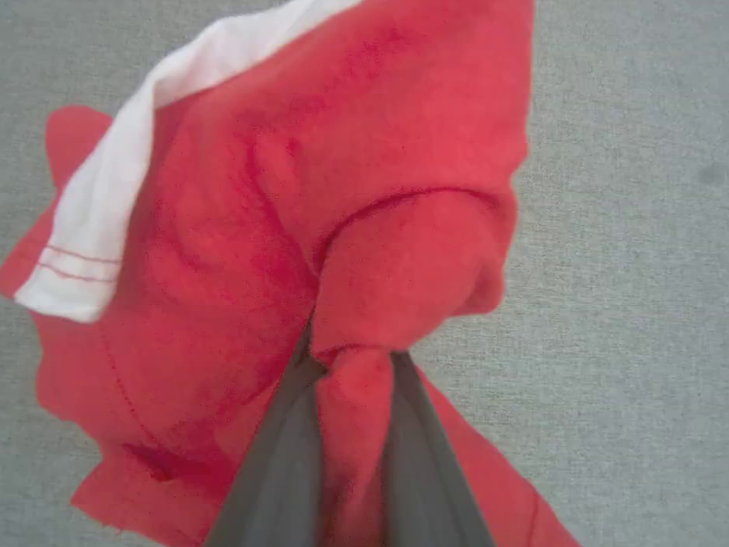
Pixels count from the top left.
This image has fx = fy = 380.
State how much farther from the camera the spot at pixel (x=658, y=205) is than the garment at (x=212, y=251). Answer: 7.9 cm
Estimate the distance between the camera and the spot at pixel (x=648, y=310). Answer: 18.1 cm
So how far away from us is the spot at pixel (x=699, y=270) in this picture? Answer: 19.1 cm
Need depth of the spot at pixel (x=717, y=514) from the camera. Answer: 16.8 cm
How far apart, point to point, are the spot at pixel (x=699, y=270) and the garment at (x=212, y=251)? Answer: 21.9 cm
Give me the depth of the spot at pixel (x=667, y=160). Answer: 19.9 cm
